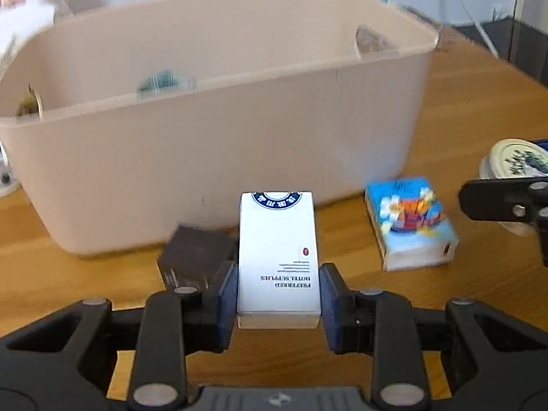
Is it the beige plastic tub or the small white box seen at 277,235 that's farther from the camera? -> beige plastic tub
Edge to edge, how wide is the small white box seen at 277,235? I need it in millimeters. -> 29
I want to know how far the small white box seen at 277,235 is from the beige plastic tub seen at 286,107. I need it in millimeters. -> 90
